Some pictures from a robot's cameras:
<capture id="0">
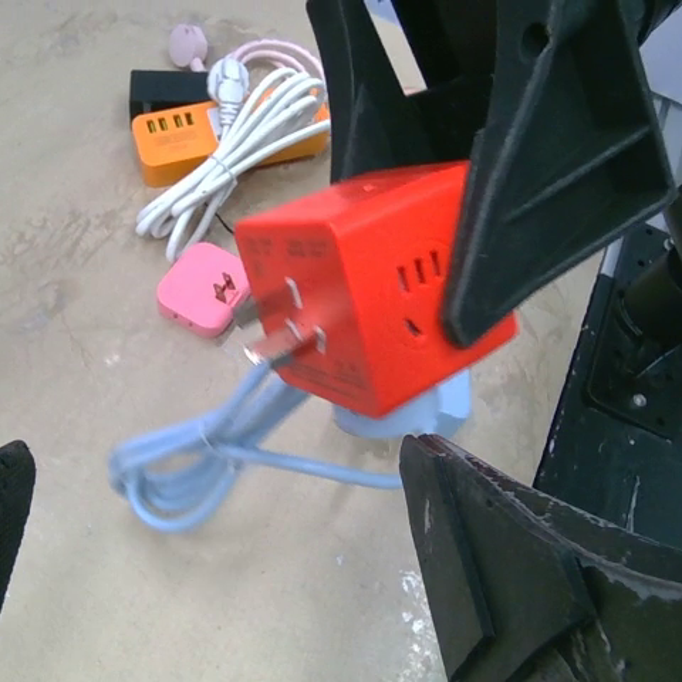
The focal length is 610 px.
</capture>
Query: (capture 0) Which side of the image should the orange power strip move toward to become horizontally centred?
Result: right
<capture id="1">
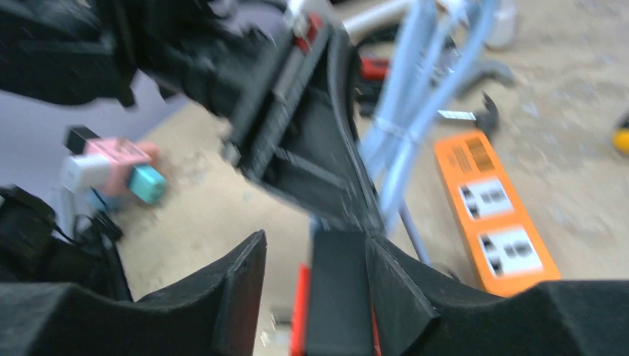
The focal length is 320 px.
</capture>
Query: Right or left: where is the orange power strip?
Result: right
